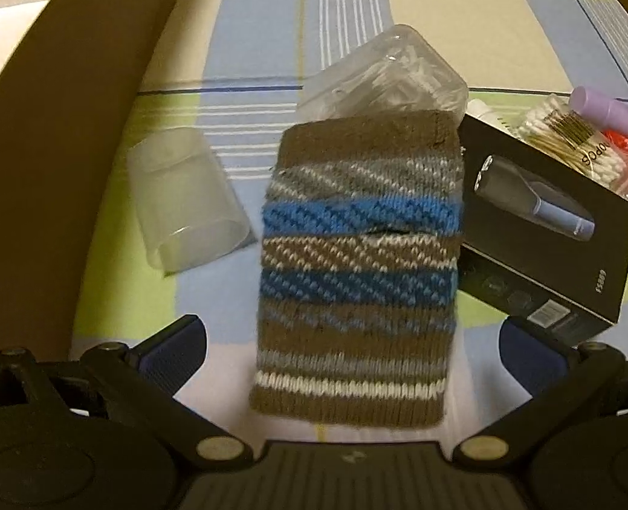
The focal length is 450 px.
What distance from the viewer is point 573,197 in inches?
8.12

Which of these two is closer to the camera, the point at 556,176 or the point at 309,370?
the point at 309,370

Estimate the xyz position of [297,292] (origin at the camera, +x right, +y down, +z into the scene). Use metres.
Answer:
(-0.007, 0.016, 0.196)

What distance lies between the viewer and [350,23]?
1.051 ft

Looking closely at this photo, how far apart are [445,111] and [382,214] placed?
5.7cm

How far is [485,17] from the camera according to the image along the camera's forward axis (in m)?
0.34

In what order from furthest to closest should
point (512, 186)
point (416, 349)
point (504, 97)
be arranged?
point (504, 97) > point (512, 186) > point (416, 349)

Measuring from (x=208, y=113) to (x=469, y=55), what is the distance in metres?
0.20

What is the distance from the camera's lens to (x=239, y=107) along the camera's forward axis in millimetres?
279

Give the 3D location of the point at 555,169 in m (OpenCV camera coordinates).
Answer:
(0.129, -0.044, 0.214)

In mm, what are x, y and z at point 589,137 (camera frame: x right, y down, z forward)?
(180, -74, 248)

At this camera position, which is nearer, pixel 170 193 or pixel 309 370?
pixel 309 370

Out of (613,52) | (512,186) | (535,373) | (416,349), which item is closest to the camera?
(535,373)

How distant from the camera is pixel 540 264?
0.19 meters

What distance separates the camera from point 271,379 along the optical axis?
0.19 m

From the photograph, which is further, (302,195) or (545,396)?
(302,195)

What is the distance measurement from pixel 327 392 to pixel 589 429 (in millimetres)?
138

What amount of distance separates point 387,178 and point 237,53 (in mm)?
182

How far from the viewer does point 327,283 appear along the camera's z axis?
195 mm

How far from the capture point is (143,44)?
0.27 metres

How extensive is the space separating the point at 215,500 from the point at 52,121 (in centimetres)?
18.3

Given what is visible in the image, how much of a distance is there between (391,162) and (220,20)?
222 mm

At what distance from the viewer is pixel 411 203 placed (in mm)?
182
